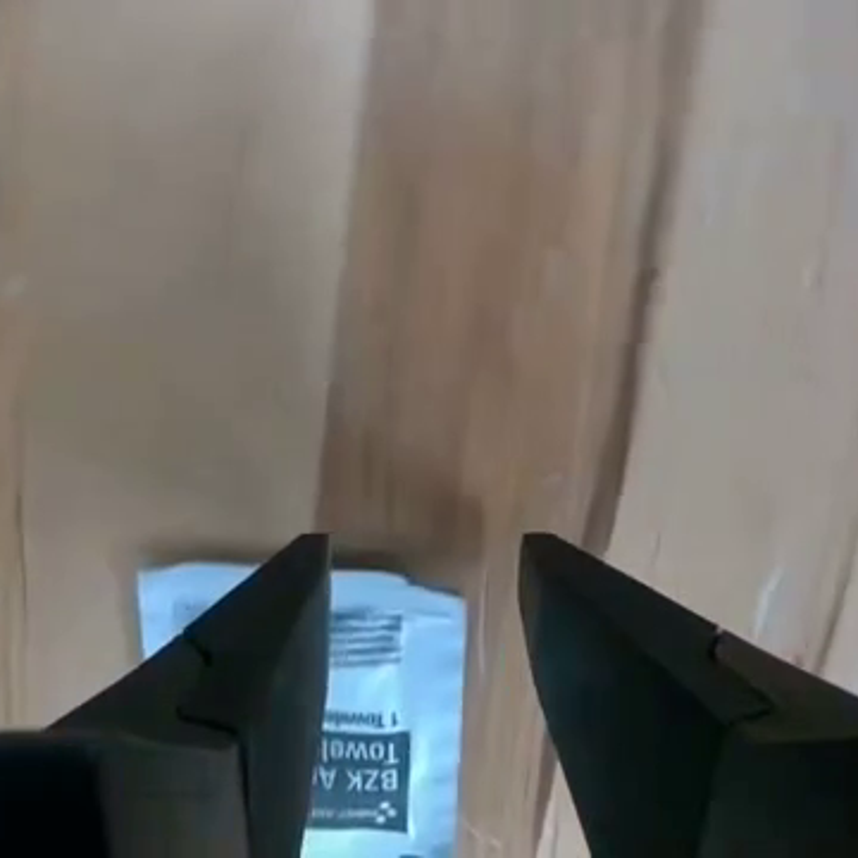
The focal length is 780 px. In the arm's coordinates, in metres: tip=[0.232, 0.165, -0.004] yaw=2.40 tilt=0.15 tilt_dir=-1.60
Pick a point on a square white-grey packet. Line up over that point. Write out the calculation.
Square white-grey packet: at (387, 763)
Going straight down, the gripper lands at: (438, 537)
Error right in the picture ≈ -0.007 m
Error up in the picture ≈ -0.041 m
Picture right, in the arm's axes = (cos(yaw), sin(yaw)) = (cos(2.40), sin(2.40)) = (-0.737, 0.675)
Picture up, in the arm's axes = (-sin(yaw), cos(yaw)) = (-0.675, -0.737)
Move = error right × picture right + error up × picture up = -0.007 × (-0.737, 0.675) + (-0.041) × (-0.675, -0.737) = (0.033, 0.025) m
New position = tip + move = (0.232, 0.165) + (0.033, 0.025) = (0.265, 0.190) m
Distance to move = √(0.033² + 0.025²) = 0.041 m
Lined up already (within 0.02 m)? 0.041 ≥ 0.02, so no
